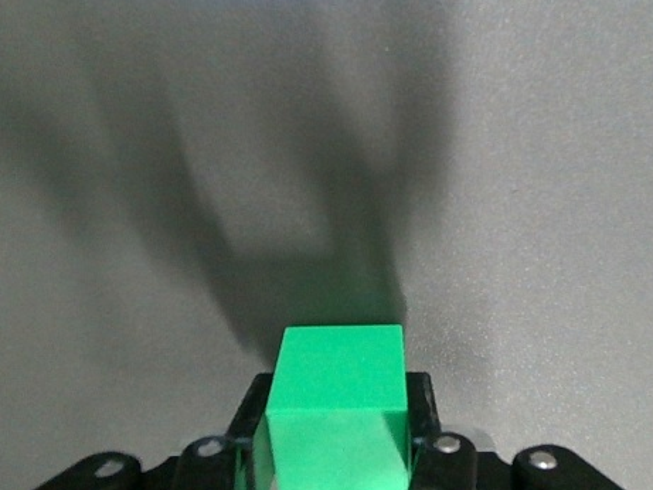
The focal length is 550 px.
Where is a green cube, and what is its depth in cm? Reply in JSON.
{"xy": [339, 419], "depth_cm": 13.2}
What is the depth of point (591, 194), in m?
0.14
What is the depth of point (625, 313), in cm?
16.2
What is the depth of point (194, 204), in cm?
14.5
